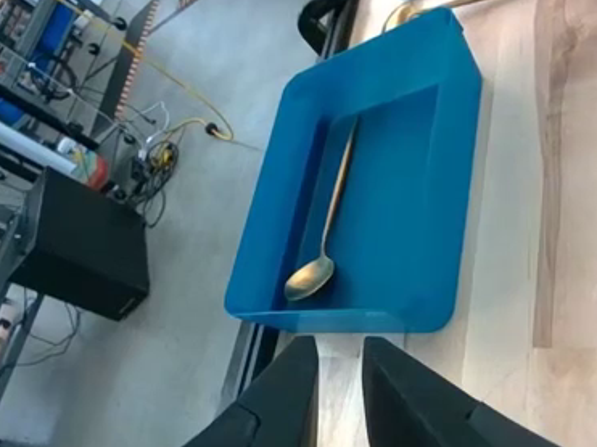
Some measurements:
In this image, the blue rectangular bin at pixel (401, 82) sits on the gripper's right.
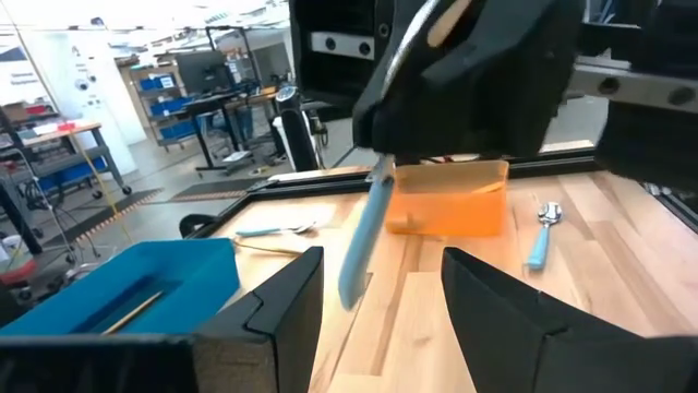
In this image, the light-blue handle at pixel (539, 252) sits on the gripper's right.
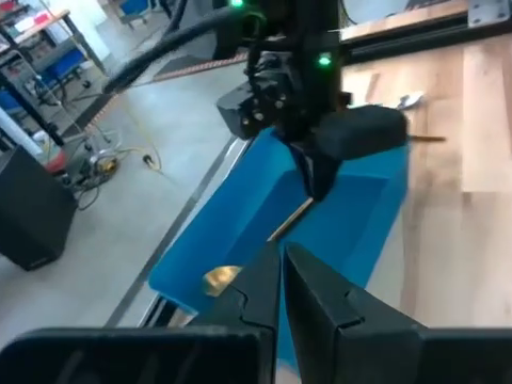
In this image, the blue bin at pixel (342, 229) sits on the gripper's right.
